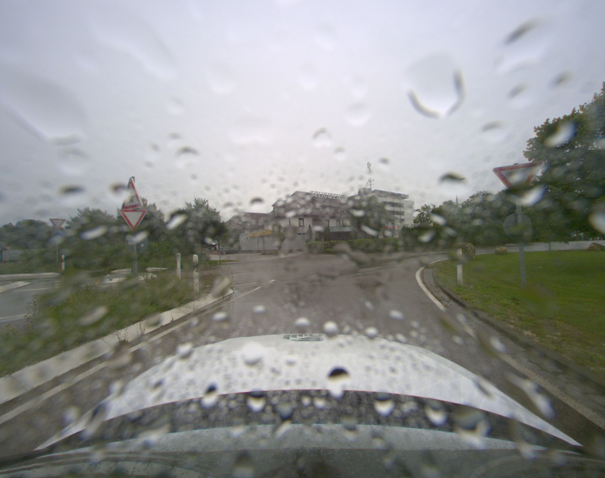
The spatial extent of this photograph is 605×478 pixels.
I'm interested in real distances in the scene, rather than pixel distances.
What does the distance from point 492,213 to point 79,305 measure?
4867 centimetres

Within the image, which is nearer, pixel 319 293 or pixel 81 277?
pixel 319 293

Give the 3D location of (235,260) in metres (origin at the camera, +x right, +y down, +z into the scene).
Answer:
(-6.76, 2.14, 24.55)

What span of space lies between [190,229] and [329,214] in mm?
31367

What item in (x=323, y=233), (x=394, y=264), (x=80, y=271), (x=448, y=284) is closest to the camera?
(x=448, y=284)

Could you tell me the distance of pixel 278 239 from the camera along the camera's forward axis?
32599mm

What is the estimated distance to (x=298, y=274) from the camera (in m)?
11.2

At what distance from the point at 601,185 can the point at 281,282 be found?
9994 millimetres

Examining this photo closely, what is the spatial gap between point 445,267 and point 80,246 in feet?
98.4

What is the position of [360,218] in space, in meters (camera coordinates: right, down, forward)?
(7.66, -2.72, 32.22)

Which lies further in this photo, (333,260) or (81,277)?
(81,277)

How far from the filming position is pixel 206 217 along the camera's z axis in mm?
23184

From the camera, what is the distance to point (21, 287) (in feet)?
32.6

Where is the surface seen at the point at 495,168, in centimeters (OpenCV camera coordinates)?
(436, -157, 557)

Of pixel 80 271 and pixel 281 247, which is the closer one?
pixel 80 271

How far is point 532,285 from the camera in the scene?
6877 mm

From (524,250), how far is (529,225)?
24.7ft

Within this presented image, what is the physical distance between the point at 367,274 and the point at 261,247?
3720 cm

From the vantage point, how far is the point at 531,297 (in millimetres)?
5678

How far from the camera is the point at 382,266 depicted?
504 inches

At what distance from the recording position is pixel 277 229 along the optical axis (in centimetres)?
3312

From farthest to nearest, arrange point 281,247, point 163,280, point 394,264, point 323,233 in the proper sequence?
point 323,233 > point 281,247 > point 394,264 > point 163,280

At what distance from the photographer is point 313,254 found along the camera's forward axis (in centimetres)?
2911
